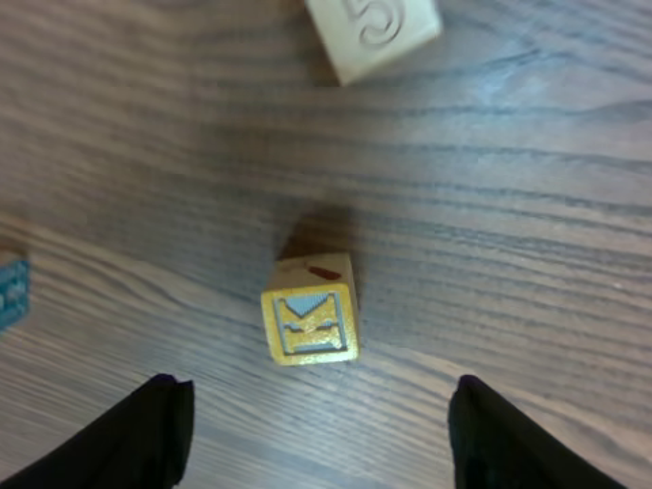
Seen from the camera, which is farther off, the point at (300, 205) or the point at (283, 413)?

point at (283, 413)

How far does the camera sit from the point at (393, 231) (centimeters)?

16.9

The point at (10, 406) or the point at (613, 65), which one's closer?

point at (613, 65)

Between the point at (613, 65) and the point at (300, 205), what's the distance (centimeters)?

11.4

